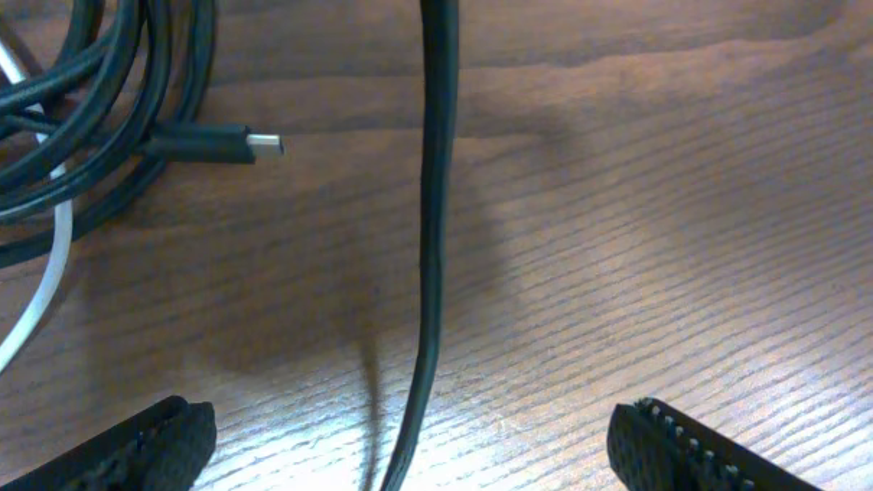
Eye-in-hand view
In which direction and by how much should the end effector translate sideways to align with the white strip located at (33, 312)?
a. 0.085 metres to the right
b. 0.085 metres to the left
b. 0.085 metres to the left

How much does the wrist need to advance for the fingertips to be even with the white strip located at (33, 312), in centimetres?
1.7 centimetres

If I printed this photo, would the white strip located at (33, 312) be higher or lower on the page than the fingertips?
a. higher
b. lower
a. higher

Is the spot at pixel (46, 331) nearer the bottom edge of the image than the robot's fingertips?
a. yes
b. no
b. no

